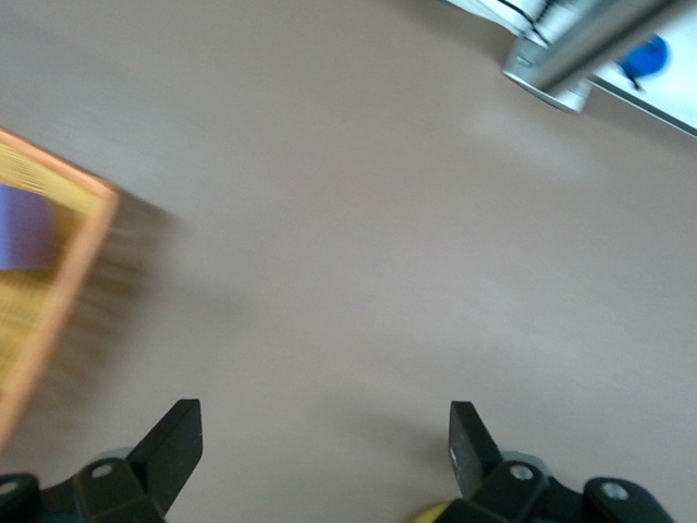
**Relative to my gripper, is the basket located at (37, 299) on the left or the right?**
left

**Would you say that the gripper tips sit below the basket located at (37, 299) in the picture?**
yes

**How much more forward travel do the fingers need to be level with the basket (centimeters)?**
18.7

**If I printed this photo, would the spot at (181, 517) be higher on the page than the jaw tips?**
no

